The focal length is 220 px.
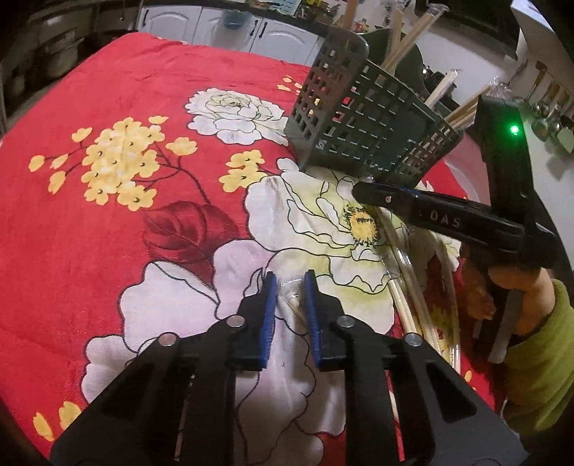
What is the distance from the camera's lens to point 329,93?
0.470 feet

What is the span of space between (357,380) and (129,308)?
0.095 metres

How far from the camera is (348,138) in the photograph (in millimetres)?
171

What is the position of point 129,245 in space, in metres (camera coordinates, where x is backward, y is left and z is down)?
(-0.092, 0.080, 0.009)

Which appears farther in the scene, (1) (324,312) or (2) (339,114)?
(2) (339,114)

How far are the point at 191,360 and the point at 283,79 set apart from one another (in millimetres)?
379

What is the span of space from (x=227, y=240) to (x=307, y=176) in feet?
0.290

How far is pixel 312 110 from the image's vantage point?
0.558 feet

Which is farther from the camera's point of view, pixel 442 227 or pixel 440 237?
pixel 440 237

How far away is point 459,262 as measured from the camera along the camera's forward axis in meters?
0.212

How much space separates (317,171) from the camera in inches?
7.27

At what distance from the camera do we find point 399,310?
0.436ft

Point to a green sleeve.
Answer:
[545, 358]

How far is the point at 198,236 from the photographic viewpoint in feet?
0.367

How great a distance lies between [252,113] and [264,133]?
0.035 metres

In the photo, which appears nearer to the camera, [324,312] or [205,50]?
[324,312]

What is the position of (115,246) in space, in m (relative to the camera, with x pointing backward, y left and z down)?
(-0.089, 0.088, 0.009)

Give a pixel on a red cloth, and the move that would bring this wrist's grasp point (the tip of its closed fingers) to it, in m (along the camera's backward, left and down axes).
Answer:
(118, 93), offset (-0.019, 0.177, -0.177)

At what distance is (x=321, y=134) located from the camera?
0.533 feet

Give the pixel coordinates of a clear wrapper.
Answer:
[292,299]
